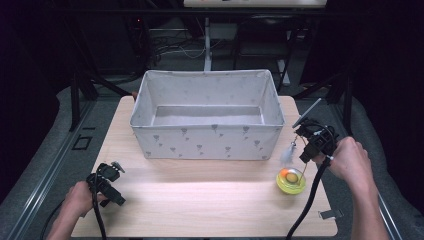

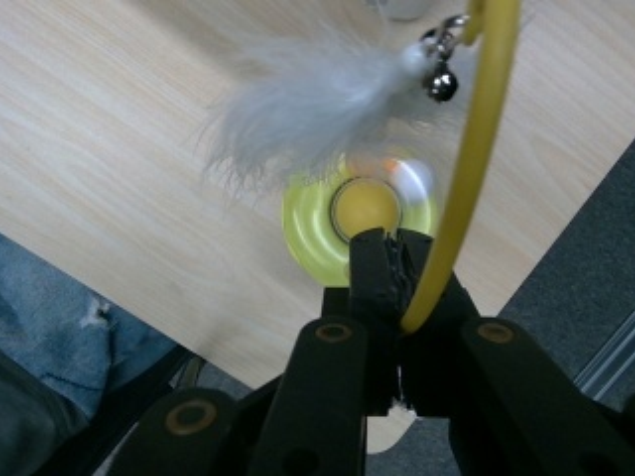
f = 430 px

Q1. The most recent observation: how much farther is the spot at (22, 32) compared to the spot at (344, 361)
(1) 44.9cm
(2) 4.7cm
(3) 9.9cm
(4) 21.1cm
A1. (4) 21.1cm

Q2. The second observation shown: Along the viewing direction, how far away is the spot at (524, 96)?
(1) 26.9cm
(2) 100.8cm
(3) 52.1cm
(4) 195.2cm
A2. (1) 26.9cm

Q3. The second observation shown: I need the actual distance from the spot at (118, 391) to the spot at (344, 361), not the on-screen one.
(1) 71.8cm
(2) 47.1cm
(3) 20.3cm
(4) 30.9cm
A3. (2) 47.1cm

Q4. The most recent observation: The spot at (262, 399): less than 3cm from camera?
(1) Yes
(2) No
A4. (2) No

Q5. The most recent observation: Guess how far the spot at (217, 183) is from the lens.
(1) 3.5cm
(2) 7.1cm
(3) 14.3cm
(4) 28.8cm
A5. (4) 28.8cm

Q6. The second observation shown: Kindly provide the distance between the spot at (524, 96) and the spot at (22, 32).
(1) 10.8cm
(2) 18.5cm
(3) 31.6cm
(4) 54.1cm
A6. (3) 31.6cm

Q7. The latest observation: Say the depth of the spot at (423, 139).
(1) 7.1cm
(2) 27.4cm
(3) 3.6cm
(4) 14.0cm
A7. (2) 27.4cm

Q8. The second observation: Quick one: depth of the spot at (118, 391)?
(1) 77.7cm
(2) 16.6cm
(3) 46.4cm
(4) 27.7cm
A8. (3) 46.4cm

